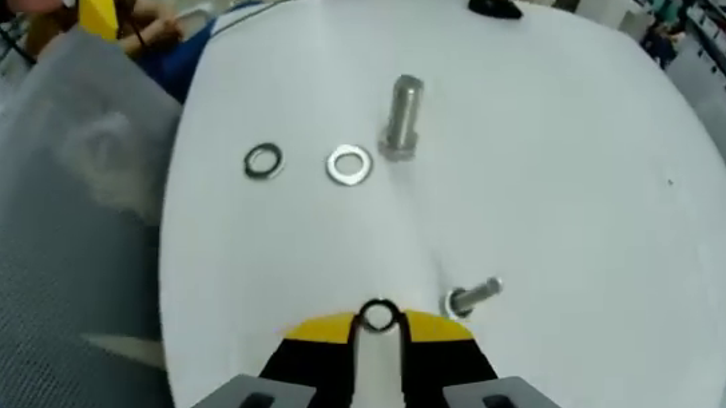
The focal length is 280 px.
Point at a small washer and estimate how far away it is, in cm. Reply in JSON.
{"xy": [345, 150], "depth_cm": 22.4}
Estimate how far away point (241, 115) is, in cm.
24.6
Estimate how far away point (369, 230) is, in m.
0.191
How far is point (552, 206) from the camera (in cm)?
20.3
